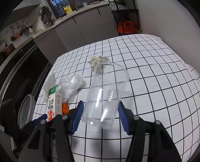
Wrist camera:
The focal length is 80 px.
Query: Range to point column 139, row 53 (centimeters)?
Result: 25 centimeters
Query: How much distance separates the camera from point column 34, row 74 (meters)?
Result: 0.53 meters
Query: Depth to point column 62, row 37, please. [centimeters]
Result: 94 centimeters
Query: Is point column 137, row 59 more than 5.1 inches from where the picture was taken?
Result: Yes
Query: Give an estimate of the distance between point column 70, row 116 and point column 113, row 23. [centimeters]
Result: 116 centimeters
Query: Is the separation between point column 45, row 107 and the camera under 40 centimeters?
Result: Yes
